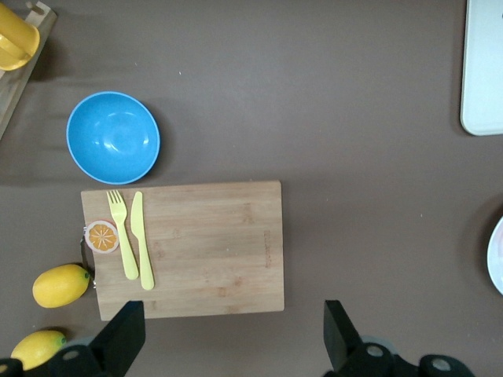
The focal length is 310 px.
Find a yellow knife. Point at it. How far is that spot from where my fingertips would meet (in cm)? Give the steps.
Where the fingertips would meet: at (234, 306), depth ≈ 16.4 cm
Yellow knife: at (137, 210), depth ≈ 50.2 cm
Ahead = object depth - fingertip depth = 50.2 - 16.4 = 33.8 cm
Right of the fingertips ≈ -18.3 cm
Down from the fingertips ≈ -3.2 cm
Total distance = sqrt(ahead^2 + right^2 + down^2) = sqrt(33.8^2 + (-18.3)^2 + (-3.2)^2) = 38.6 cm
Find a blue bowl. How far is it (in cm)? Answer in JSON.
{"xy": [112, 131], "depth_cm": 47.5}
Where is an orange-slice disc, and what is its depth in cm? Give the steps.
Location: (102, 236)
Opposite edges: (85, 237), (118, 237)
Apparent size = 118 - 85 = 33 px
Actual size ≈ 5.5 cm
Distance = focal length * actual size / apparent size = 310 * 5.5 / 33 = 51.7 cm
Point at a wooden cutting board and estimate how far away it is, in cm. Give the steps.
Location: (215, 233)
Opposite edges: (93, 255), (282, 245)
Apparent size = sqrt((282 - 93)^2 + (255 - 245)^2) = 189 px
Actual size ≈ 32.3 cm
Distance = focal length * actual size / apparent size = 310 * 32.3 / 189 = 53.0 cm
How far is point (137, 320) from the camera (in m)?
0.142
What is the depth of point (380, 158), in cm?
51.7
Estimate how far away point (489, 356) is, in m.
0.599
